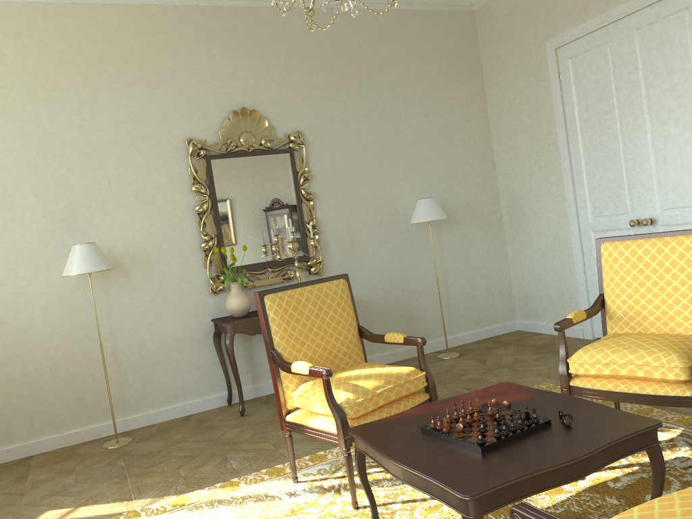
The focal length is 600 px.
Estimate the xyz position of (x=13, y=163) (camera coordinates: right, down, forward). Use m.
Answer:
(-2.57, -0.74, 4.62)

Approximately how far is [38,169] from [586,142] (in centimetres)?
463

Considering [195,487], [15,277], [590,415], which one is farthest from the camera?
[15,277]

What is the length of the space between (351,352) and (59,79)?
3.27 m

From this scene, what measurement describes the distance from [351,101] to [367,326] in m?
2.19

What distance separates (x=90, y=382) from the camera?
4.82 meters

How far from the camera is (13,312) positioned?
4602 mm

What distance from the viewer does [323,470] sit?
11.3 ft

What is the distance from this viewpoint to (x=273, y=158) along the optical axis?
5.43 meters

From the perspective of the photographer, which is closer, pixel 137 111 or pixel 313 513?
pixel 313 513

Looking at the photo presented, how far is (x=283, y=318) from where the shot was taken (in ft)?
10.9

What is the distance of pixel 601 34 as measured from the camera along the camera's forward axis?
506 centimetres

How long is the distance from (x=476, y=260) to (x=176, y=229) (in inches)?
123

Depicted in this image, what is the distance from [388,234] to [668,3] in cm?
298

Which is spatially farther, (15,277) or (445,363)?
(445,363)

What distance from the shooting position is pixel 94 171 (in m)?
4.86

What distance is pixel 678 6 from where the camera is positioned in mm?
4423

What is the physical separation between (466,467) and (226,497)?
68.4 inches

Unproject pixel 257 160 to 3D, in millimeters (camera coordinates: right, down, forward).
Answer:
(-790, -887, 5370)

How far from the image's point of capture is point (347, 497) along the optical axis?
3052 millimetres

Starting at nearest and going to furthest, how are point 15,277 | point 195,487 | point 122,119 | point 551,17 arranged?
point 195,487 < point 15,277 < point 122,119 < point 551,17

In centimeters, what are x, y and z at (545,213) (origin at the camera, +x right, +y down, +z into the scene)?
(198, -45, 596)

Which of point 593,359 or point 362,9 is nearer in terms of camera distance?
point 593,359
